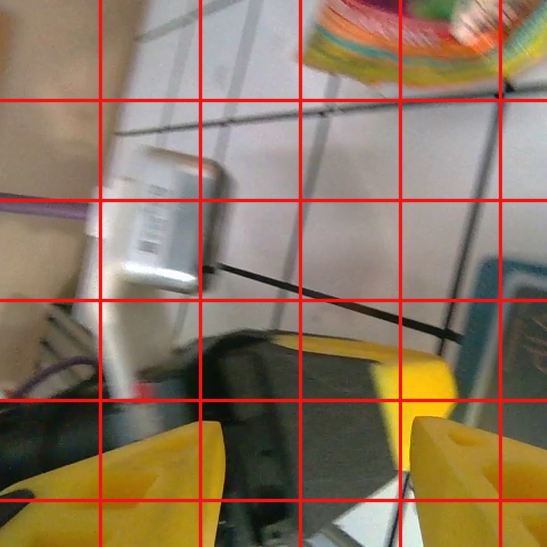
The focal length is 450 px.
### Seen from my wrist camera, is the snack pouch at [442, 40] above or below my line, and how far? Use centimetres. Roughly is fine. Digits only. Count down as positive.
-8

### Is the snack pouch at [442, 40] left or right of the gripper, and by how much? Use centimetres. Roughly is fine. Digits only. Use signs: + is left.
-5

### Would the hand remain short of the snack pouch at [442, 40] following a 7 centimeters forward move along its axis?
Yes.

